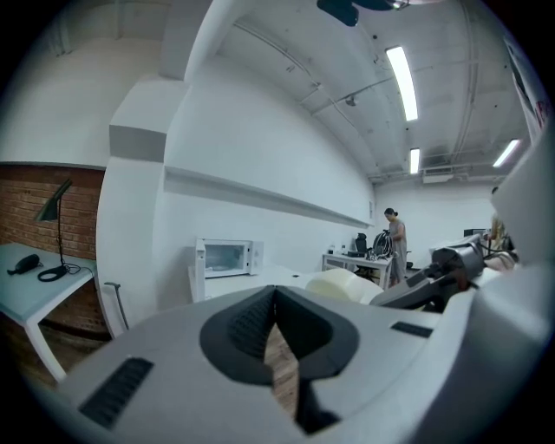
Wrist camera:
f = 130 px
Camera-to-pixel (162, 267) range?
0.8 meters
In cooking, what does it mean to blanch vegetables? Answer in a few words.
Boil briefly, then cool quickly.
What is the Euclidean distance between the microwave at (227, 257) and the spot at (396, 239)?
2.7 meters
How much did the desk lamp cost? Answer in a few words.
Can't tell from the photo.
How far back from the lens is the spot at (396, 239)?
1.9 meters
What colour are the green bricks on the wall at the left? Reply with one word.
Brown
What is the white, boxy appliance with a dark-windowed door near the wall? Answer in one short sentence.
It is a microwave.
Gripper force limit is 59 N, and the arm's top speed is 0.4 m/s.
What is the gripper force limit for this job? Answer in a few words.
59 N
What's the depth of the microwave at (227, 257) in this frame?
1.0 meters
